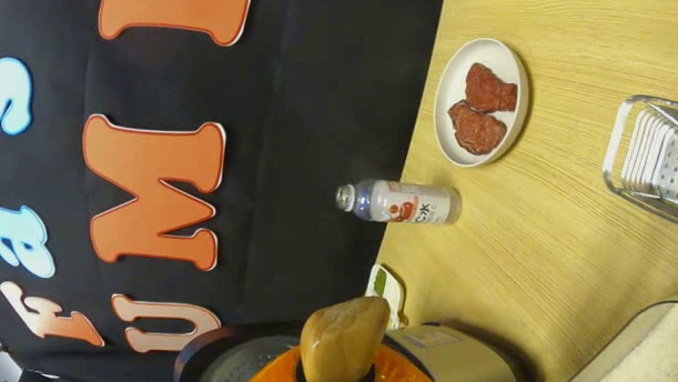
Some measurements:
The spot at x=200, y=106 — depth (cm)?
Looks like 61 cm.
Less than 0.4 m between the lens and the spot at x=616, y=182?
Yes.
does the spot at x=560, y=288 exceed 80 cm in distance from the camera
No.
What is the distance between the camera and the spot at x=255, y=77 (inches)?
Close to 24 in.
